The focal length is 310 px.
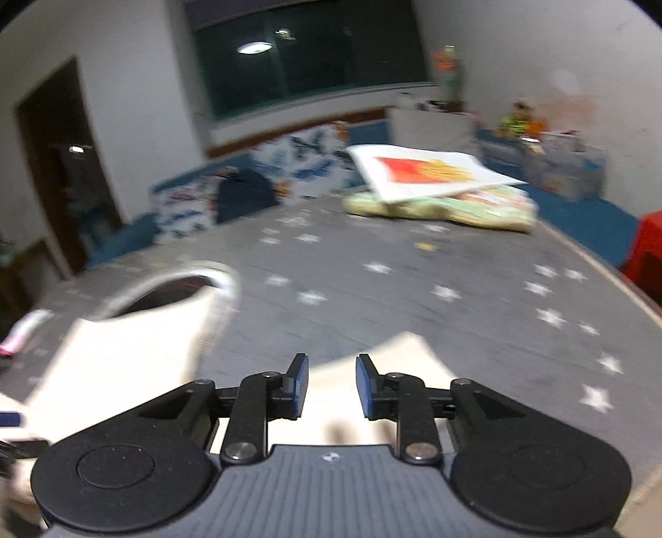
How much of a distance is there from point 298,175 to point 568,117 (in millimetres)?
1577

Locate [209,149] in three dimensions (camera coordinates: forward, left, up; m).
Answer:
(1.924, 0.870, 0.977)

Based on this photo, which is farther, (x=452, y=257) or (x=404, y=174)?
(x=404, y=174)

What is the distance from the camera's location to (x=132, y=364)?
0.995 ft

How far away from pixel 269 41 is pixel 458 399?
113.78 inches

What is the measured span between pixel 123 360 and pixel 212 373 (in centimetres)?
15.2

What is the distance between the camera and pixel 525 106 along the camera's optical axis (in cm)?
129.2

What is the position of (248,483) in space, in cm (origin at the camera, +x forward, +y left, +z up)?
(4.6, 1.5, -3.6)

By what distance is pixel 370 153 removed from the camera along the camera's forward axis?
54.3cm

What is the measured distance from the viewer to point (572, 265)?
0.914ft

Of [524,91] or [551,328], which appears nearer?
[551,328]

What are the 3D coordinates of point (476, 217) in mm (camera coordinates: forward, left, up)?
(389, -203, 96)

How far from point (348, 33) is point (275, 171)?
161.7cm

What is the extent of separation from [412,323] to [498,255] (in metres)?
0.157

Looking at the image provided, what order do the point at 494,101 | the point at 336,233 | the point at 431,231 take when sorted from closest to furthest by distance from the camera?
1. the point at 431,231
2. the point at 336,233
3. the point at 494,101

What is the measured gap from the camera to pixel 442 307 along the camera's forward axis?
278 mm

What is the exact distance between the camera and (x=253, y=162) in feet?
5.652

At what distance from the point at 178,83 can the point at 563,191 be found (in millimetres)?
2310

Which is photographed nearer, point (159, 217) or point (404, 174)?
point (404, 174)

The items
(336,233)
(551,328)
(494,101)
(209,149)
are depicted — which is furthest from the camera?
(209,149)

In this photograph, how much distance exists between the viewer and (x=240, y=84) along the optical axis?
6.951 feet

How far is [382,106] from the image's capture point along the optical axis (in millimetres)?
1870

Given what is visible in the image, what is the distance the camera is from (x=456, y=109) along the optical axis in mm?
1890
